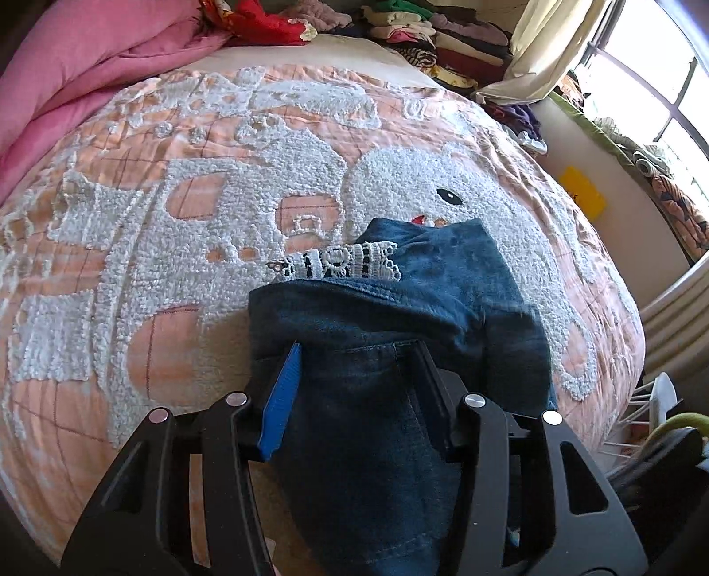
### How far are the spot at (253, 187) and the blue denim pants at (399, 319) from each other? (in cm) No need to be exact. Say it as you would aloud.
sixteen centimetres

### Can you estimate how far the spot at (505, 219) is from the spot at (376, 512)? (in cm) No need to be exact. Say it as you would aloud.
thirty centimetres

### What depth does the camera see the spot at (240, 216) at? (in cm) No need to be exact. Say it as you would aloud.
eighteen centimetres

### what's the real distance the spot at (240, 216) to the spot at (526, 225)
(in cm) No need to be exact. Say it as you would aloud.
thirty-one centimetres

